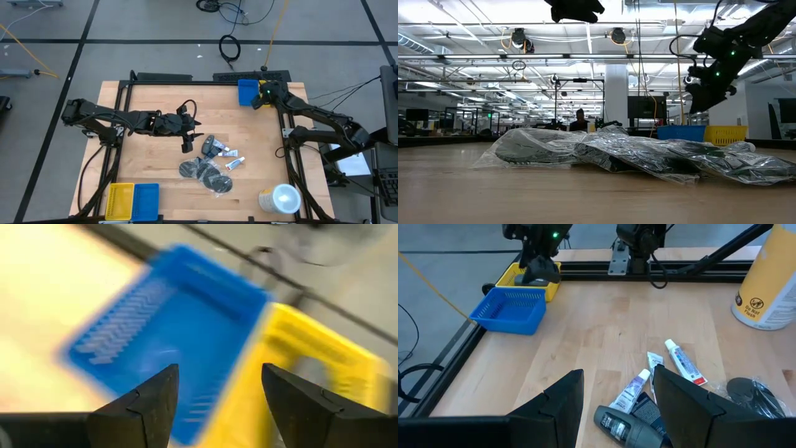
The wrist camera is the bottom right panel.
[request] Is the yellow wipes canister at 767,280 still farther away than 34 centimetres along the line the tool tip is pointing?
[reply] No.
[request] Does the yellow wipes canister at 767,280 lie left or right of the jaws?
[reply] Right.
